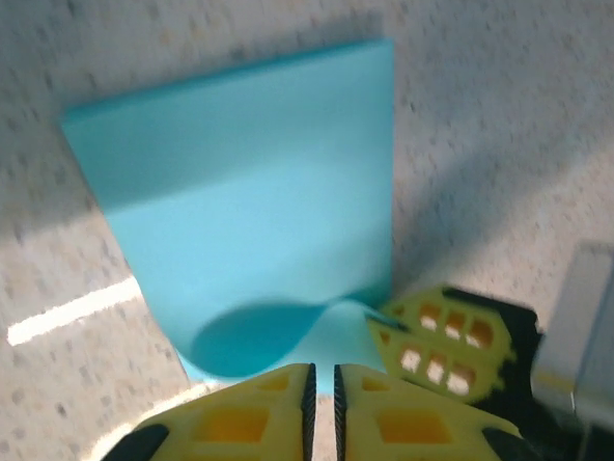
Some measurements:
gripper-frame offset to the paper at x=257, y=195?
Left 0.023 meters / up 0.023 meters / forward 0.059 meters
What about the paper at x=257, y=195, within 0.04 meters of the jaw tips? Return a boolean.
False
